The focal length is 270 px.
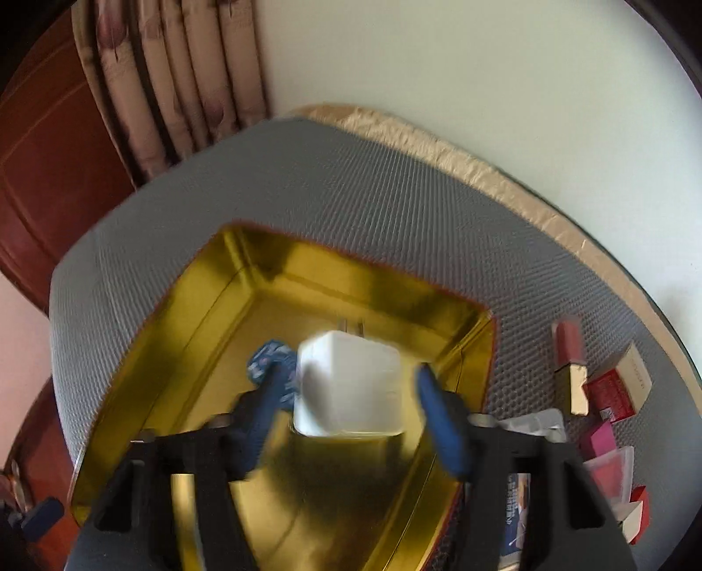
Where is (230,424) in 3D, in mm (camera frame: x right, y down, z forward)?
(-38, 40, 73)

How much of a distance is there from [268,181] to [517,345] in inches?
11.66

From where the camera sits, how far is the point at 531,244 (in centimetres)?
25.9

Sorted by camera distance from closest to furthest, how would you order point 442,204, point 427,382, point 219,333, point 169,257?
1. point 427,382
2. point 219,333
3. point 169,257
4. point 442,204

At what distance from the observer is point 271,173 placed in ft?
0.908

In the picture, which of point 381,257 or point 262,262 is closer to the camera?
point 262,262

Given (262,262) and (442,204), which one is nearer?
(262,262)

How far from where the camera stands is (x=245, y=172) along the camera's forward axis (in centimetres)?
27.6

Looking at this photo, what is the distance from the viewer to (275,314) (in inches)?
7.38

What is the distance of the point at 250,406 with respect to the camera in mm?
84

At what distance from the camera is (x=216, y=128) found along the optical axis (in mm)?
530

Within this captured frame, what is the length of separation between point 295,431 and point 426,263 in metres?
0.168

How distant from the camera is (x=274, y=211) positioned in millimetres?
245

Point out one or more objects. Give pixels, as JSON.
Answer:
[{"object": "pink lipstick", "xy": [571, 352]}, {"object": "charger", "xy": [351, 387]}, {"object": "clear plastic case", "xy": [610, 475]}]

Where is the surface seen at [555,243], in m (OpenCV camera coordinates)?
(0.263, -0.070, 0.267)

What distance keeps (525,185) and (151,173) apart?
76.9 cm

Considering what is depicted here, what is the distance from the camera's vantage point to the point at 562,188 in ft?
0.899

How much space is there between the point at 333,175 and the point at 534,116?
0.290 meters
